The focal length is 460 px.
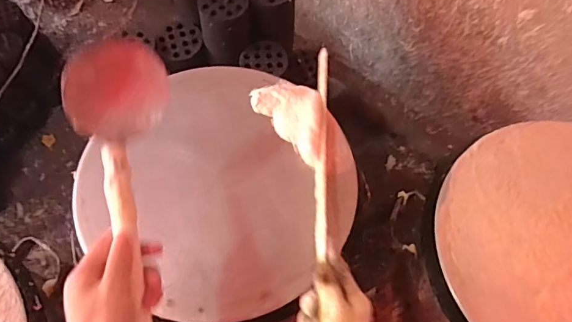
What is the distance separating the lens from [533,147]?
2.255ft

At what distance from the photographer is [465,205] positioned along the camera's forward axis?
0.638 m

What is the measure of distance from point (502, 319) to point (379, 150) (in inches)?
43.57

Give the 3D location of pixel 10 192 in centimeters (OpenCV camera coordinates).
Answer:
(-95.5, 10.9, 157.6)

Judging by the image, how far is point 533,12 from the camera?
1.048m

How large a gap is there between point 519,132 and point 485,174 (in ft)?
0.352

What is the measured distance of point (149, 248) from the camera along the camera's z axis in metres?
0.401

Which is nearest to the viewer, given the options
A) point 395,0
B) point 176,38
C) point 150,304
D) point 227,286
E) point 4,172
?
point 150,304

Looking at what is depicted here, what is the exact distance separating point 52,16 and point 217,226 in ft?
5.382

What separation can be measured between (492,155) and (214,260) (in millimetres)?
421

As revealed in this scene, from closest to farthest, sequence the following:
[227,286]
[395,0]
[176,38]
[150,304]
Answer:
[150,304] → [227,286] → [176,38] → [395,0]

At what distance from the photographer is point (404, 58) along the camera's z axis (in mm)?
1425

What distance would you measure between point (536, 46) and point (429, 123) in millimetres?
479

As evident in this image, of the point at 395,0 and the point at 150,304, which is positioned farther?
the point at 395,0

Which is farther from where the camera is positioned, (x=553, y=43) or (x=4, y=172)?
(x=4, y=172)

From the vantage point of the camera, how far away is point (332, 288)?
50.2cm

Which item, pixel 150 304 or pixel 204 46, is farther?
pixel 204 46

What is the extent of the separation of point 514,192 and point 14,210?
154.6 centimetres

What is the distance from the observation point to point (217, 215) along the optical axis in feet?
1.985

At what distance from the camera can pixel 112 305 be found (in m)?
0.330

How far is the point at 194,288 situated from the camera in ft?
1.849

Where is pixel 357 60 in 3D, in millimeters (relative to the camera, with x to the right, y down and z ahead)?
(247, -348, 1618)

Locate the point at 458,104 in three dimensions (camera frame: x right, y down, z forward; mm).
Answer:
(519, -170, 1413)
